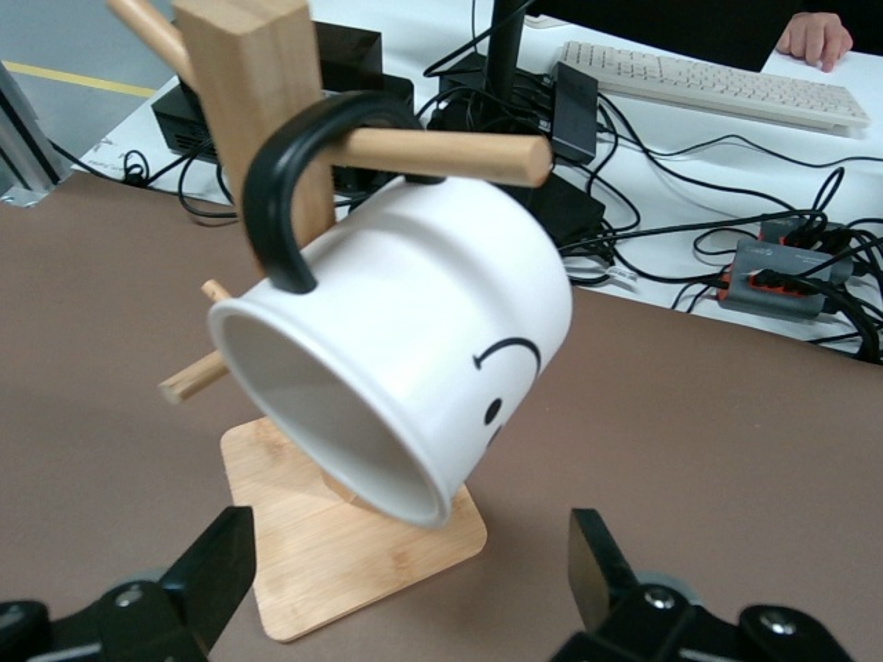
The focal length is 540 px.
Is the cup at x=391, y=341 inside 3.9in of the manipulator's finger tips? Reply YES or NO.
YES.

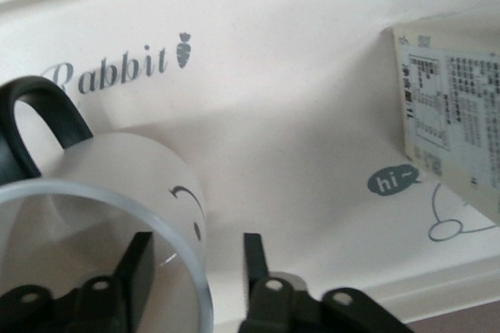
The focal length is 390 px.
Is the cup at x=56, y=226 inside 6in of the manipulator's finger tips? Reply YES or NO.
YES.

